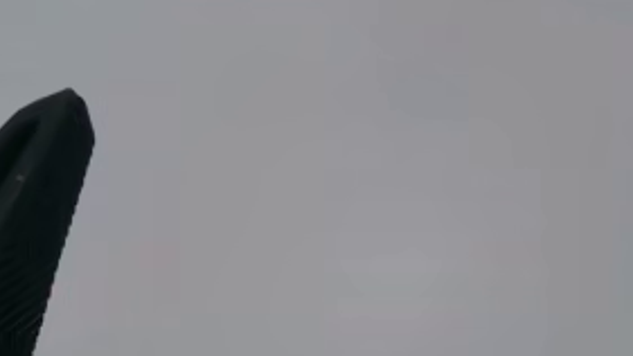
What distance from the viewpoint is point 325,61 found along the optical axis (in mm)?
368

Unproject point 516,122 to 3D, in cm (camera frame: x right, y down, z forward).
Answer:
(9.6, -2.7, 34.9)

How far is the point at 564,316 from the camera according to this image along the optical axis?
10.75 inches

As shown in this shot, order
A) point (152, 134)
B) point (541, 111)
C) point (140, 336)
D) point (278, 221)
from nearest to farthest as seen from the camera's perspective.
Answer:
point (140, 336), point (278, 221), point (152, 134), point (541, 111)

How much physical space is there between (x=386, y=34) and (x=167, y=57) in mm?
116

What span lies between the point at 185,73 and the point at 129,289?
12.7 centimetres

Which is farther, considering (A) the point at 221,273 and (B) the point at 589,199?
(B) the point at 589,199

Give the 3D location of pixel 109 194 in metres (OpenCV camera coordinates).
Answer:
(-0.083, 0.007, 0.293)

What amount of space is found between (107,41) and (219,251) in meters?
0.144

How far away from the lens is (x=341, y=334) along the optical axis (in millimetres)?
259

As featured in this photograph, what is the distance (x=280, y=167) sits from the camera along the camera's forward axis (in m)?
0.313

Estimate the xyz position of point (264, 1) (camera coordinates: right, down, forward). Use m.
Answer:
(-0.028, -0.098, 0.401)

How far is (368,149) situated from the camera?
326 millimetres

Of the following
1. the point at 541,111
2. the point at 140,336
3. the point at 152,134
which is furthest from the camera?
the point at 541,111

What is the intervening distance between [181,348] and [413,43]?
8.32 inches

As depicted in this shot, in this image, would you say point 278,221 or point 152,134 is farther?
point 152,134

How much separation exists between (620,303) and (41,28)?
295 mm

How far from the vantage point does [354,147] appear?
0.326 metres

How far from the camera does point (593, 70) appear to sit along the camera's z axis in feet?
1.262

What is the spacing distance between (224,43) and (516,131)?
0.151 meters

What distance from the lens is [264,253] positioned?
28.0 centimetres

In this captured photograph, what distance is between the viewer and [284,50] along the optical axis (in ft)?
1.217
